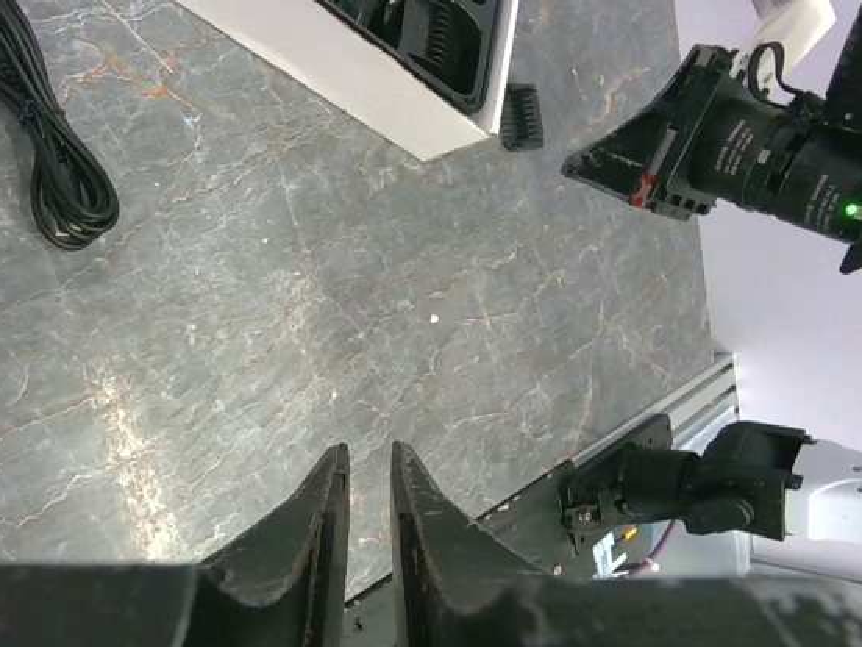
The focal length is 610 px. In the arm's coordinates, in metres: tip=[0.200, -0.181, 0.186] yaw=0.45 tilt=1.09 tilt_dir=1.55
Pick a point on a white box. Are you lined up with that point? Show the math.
White box: at (295, 35)
Where the gripper would land if lowered straight down: (127, 428)
Offset right in the picture ≈ 0.070 m
Offset up in the picture ≈ 0.197 m
Picture right, in the arm's axes = (cos(yaw), sin(yaw)) = (cos(0.45), sin(0.45)) = (0.900, 0.435)
Picture up, in the arm's axes = (-sin(yaw), cos(yaw)) = (-0.435, 0.900)
Move = offset right × picture right + offset up × picture up = 0.070 × (0.900, 0.435) + 0.197 × (-0.435, 0.900) = (-0.023, 0.208) m
Goal = tip + move = (0.200, -0.181) + (-0.023, 0.208) = (0.177, 0.027) m
Length of the move = √((-0.023)² + 0.208²) = 0.209 m
Lined up (within 0.02 m)? 0.209 ≥ 0.02, so no
